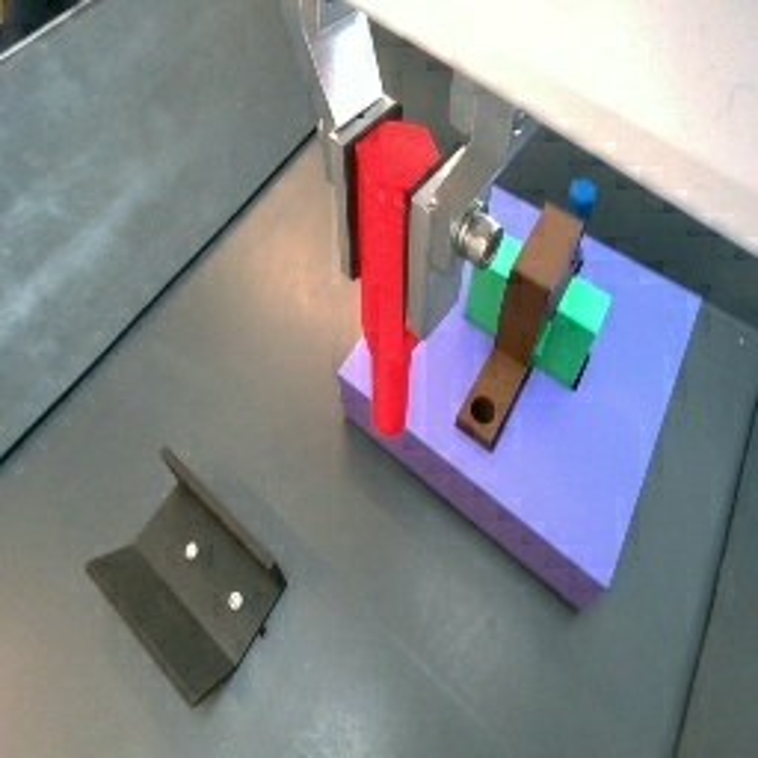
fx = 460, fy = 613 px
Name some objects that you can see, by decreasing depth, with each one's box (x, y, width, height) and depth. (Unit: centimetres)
black metal bracket: [86, 447, 201, 258], 36.0 cm
green block: [465, 237, 145, 151], 35.1 cm
purple square block: [341, 190, 361, 417], 33.5 cm
brown bracket: [456, 204, 127, 246], 31.9 cm

